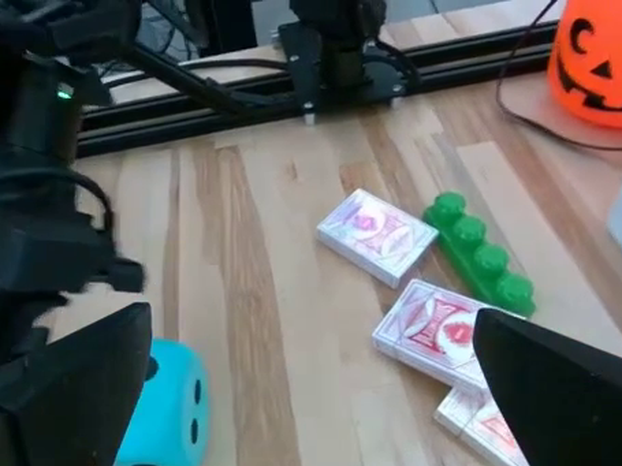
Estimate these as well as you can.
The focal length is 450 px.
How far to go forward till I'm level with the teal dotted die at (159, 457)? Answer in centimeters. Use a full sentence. The remaining forward travel before the fingers are even with the teal dotted die at (159, 457) is 11 cm.
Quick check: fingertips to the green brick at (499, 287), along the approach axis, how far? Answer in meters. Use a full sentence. Depth-wise, along the approach, the green brick at (499, 287) lies in front of the fingers by 0.22 m.
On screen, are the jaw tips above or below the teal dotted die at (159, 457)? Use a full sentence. The jaw tips appear above the teal dotted die at (159, 457) in the picture.
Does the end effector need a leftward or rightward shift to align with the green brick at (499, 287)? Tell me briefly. The green brick at (499, 287) lies to the gripper's right.
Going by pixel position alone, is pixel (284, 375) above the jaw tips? No.
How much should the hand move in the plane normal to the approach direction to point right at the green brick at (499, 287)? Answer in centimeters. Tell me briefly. Shift 16 cm to the right and 9 cm down.
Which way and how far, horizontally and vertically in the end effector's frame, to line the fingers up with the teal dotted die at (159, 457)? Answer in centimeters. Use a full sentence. Move the gripper 8 cm to the left and 16 cm down.
